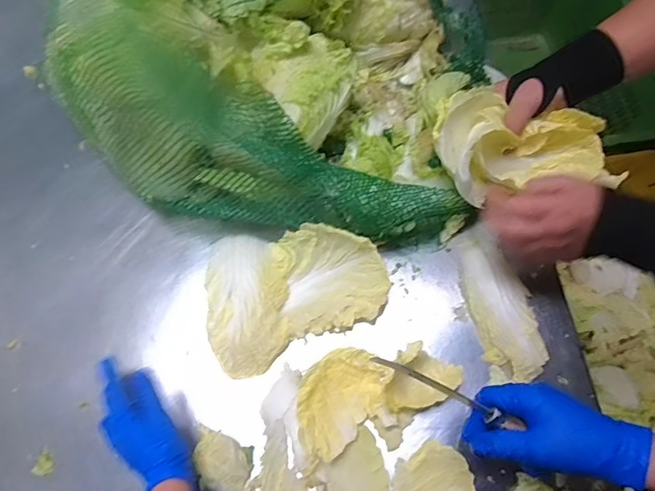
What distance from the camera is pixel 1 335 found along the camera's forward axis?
59.7 centimetres

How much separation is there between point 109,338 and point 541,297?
0.549 meters

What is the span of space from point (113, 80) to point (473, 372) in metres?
0.523

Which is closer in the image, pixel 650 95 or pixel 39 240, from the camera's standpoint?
pixel 39 240

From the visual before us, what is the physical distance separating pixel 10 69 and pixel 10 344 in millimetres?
485

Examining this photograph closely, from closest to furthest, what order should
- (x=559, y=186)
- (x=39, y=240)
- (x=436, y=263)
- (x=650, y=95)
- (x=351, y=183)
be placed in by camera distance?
(x=559, y=186)
(x=351, y=183)
(x=436, y=263)
(x=39, y=240)
(x=650, y=95)

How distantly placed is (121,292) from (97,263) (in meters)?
0.060

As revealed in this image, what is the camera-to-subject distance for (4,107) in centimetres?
75.8

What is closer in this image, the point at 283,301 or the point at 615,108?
the point at 283,301

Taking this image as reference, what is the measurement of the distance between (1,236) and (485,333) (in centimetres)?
67.1

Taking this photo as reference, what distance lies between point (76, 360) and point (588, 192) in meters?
0.621

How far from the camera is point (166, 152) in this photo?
532 millimetres

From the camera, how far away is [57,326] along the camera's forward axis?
1.974ft

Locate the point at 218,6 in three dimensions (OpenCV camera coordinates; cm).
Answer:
(-13.5, -29.4, 57.4)

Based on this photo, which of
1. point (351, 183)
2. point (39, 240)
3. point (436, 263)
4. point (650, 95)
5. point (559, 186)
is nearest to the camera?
point (559, 186)

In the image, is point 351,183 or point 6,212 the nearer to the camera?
point 351,183

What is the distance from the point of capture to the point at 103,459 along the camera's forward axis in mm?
544

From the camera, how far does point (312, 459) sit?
19.39 inches

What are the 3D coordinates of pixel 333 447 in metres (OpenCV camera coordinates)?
(0.006, 0.220, 0.507)

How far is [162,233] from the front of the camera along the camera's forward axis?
2.123 feet

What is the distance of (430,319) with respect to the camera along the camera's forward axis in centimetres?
58.6

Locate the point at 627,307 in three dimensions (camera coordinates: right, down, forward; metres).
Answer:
(0.573, 0.119, 0.888)

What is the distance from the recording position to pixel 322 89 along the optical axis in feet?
1.938
